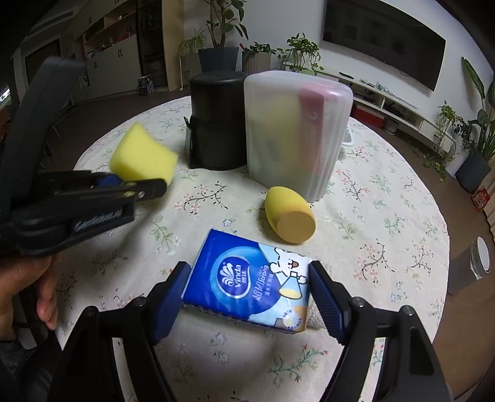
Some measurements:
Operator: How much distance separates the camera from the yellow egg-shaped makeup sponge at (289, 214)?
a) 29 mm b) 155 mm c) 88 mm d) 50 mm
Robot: b)
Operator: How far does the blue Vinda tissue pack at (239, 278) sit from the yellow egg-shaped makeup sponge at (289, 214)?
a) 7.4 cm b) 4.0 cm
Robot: a)
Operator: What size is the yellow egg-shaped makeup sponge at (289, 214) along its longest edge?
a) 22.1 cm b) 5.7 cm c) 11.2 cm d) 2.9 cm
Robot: b)
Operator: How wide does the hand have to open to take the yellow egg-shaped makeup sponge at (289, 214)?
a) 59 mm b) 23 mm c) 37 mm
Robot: c)
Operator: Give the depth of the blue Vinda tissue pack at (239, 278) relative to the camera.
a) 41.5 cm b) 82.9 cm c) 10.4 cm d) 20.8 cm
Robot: c)
